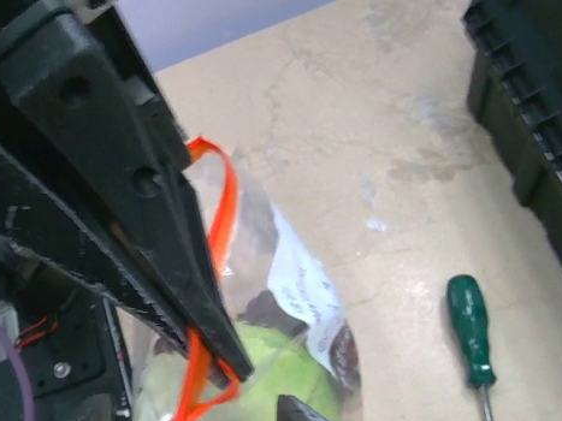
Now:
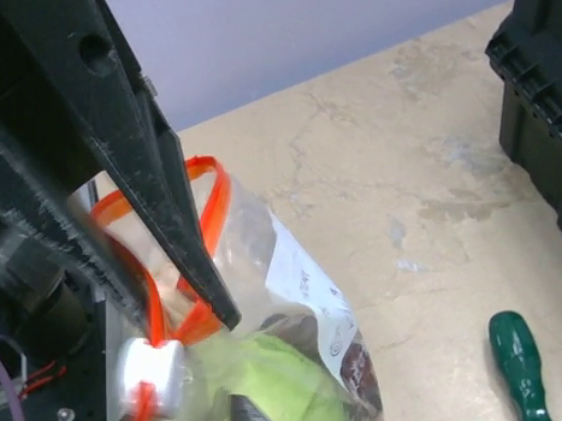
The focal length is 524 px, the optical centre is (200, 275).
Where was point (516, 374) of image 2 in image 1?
[467, 332]
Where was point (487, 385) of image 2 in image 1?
[442, 339]
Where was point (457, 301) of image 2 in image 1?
[420, 261]
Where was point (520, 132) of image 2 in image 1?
[486, 99]
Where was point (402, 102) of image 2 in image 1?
[376, 53]
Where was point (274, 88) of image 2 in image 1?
[248, 28]
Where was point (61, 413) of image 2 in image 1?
[58, 367]
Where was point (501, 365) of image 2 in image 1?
[454, 322]
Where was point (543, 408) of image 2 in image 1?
[487, 362]
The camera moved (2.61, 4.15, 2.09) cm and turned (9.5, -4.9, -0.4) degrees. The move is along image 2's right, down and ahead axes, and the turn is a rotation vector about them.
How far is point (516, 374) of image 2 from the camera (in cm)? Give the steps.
In image 1: (467, 332)
Lens distortion: small
With the camera's turn undone = (467, 332) rotated by (-9.5, 4.9, 0.4) degrees = (536, 430)
Shift in y = 430 − 374 = 56 px
Pixels from centre = 430 − 275 = 155 px
Depth = (focal length × move down − pixels from centre × move ahead) ÷ shift = (524 × 4.15 − 155 × 2.09) ÷ 56 = (2174.6 − 323.95) ÷ 56 = 1850.65 ÷ 56 = 33.0 cm
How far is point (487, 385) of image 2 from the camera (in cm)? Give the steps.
In image 1: (442, 339)
Lens distortion: small
With the camera's turn undone = (442, 339) rotated by (-9.5, 4.9, 0.4) degrees = (508, 437)
Shift in y = 437 − 385 = 52 px
Pixels from centre = 437 − 275 = 162 px
Depth = (focal length × move down − pixels from centre × move ahead) ÷ shift = (524 × 4.15 − 162 × 2.09) ÷ 52 = (2174.6 − 338.58) ÷ 52 = 1836.02 ÷ 52 = 35.3 cm
